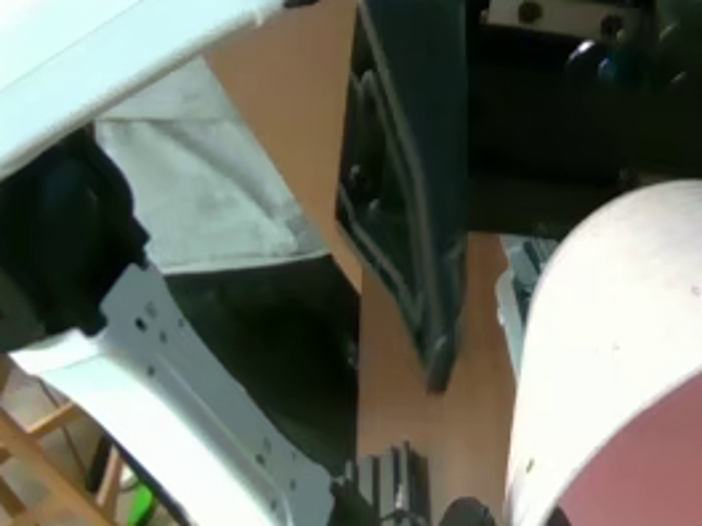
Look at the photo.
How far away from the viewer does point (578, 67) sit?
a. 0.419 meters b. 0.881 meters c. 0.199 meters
c
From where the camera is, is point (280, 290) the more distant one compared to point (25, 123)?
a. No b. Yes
b
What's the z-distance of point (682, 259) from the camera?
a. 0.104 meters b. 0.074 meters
a
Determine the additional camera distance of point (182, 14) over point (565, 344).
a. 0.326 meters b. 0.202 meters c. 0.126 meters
b
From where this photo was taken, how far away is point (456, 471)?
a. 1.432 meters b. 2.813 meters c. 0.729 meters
c
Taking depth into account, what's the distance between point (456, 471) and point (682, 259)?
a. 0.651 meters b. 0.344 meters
a
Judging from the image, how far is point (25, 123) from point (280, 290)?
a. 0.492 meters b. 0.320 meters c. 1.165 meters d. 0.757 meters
d
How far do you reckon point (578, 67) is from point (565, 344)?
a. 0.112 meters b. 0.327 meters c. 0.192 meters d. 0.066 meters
a
